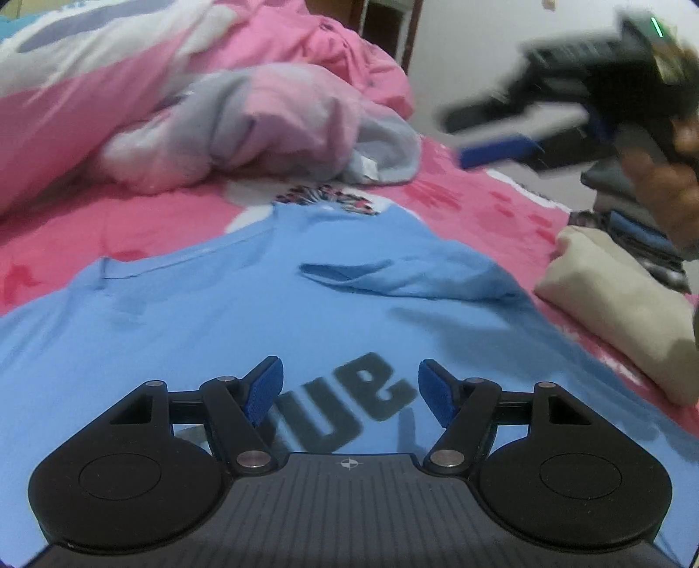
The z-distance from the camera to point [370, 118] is 457 mm.
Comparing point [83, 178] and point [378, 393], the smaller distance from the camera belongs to point [378, 393].
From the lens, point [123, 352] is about 171 mm away.
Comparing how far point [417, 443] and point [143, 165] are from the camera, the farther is point [143, 165].
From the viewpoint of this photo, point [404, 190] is 477 mm away.
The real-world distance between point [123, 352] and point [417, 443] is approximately 188 mm.
